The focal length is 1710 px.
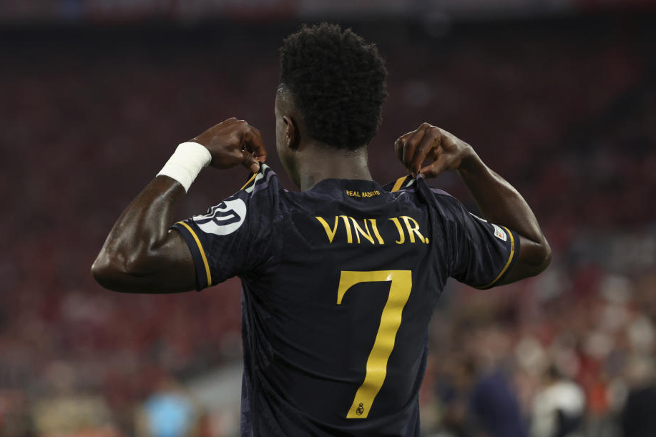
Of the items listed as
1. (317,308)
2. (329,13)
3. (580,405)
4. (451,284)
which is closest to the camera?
(317,308)

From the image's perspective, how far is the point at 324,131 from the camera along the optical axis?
3875 mm

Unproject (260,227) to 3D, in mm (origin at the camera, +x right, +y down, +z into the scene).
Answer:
(-144, 18, 3644)

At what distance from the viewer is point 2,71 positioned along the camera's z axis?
37.4m

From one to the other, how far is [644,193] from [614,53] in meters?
7.91

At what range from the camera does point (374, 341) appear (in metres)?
3.78

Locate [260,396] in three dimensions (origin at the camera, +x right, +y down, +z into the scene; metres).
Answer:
(-0.15, 0.40, 3.85)

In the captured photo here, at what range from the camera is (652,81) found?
105ft

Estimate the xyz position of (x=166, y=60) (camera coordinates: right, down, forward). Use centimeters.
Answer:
(-348, -340, 3672)

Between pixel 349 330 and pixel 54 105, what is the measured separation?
110 ft

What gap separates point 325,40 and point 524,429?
363 inches

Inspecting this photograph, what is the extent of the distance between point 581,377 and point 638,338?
0.78 m

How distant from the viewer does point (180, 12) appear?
31.2m

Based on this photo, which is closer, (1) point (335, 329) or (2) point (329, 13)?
(1) point (335, 329)

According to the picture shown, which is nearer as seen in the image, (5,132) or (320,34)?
(320,34)

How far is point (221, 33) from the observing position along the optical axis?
36.4m

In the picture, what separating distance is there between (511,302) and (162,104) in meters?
15.7

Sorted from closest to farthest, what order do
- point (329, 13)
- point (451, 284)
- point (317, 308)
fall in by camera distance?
point (317, 308) < point (451, 284) < point (329, 13)

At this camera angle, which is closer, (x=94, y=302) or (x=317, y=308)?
(x=317, y=308)

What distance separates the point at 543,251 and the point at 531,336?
47.2 feet

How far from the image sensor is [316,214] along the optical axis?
3748mm

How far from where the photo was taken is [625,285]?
21.5 m

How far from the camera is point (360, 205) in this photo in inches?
152
